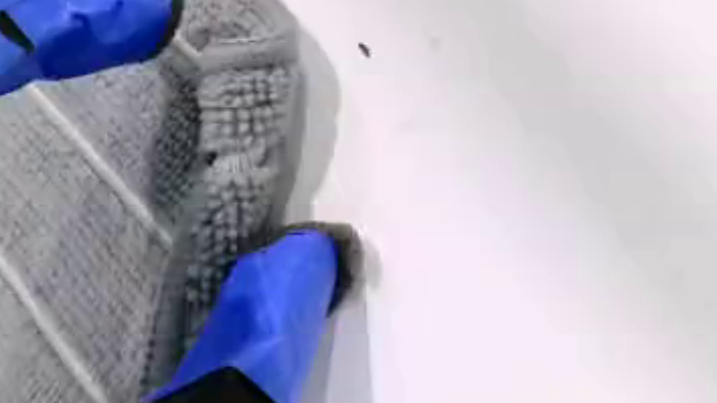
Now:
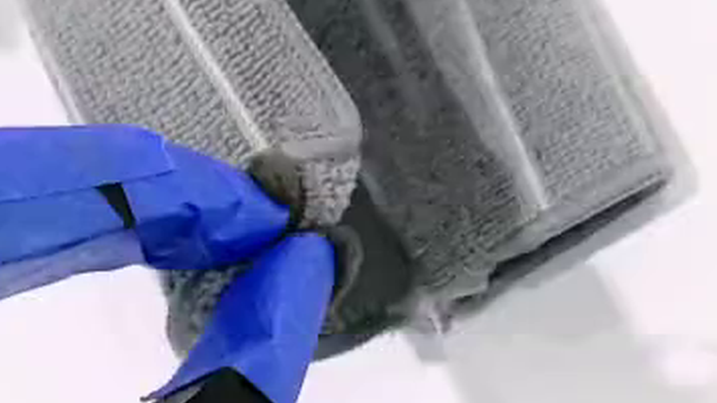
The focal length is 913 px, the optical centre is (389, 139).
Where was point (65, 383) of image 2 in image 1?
out of view
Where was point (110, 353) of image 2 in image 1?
out of view
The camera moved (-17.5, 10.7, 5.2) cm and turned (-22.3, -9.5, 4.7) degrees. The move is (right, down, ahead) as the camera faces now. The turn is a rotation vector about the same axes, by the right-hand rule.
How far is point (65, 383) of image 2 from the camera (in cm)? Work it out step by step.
Match in image 1: out of view, so can't triangulate
Estimated depth ≈ 28.2 cm
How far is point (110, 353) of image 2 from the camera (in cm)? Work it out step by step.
Match in image 1: out of view, so can't triangulate
Estimated depth ≈ 27.3 cm
